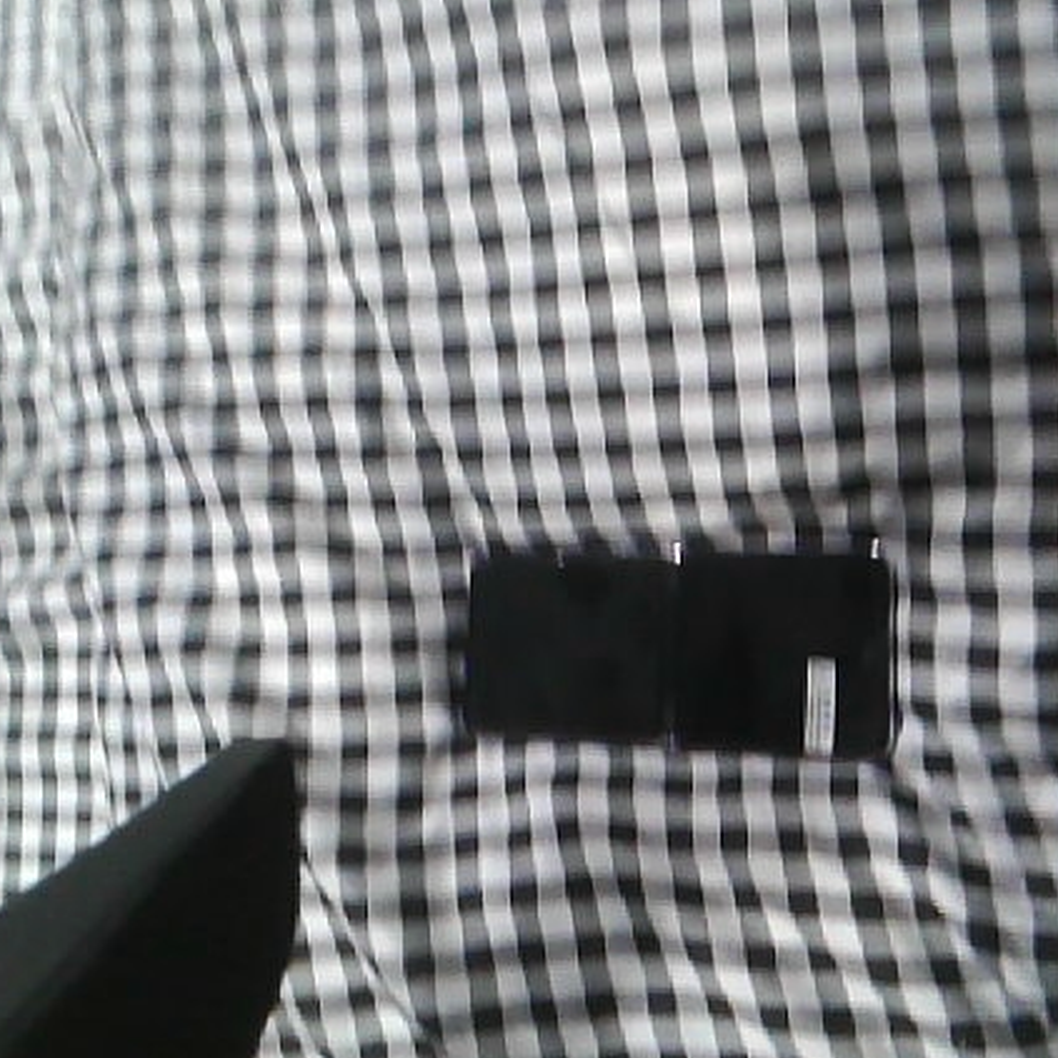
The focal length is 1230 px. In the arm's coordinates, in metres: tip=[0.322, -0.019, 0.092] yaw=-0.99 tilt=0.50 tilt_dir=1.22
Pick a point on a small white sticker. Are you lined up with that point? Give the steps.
Small white sticker: at (819, 704)
Spot straight below the gripper: (954, 642)
Offset right in the image ≈ -0.045 m
Offset up in the image ≈ -0.023 m
Image right, in the arm's axes = (cos(yaw), sin(yaw)) = (cos(-0.99), sin(-0.99)) = (0.549, -0.836)
Image up, in the arm's axes = (-sin(yaw), cos(yaw)) = (0.836, 0.549)
Move = offset right × image right + offset up × image up = -0.045 × (0.549, -0.836) + (-0.023) × (0.836, 0.549) = (-0.044, 0.025) m
Target = tip + move = (0.322, -0.019) + (-0.044, 0.025) = (0.278, 0.006) m
Length of the move = √((-0.044)² + 0.025²) = 0.051 m
Lined up (within 0.02 m)? 0.051 ≥ 0.02, so no
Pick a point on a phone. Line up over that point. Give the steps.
Phone: at (681, 656)
Spot straight below the gripper: (954, 642)
Offset right in the image ≈ -0.096 m
Offset up in the image ≈ -0.010 m
Image right, in the arm's axes = (cos(yaw), sin(yaw)) = (cos(-0.99), sin(-0.99)) = (0.549, -0.836)
Image up, in the arm's axes = (-sin(yaw), cos(yaw)) = (0.836, 0.549)
Move = offset right × image right + offset up × image up = -0.096 × (0.549, -0.836) + (-0.010) × (0.836, 0.549) = (-0.061, 0.075) m
Target = tip + move = (0.322, -0.019) + (-0.061, 0.075) = (0.261, 0.056) m
Length of the move = √((-0.061)² + 0.075²) = 0.097 m
Lined up already (within 0.02 m)? 0.097 ≥ 0.02, so no
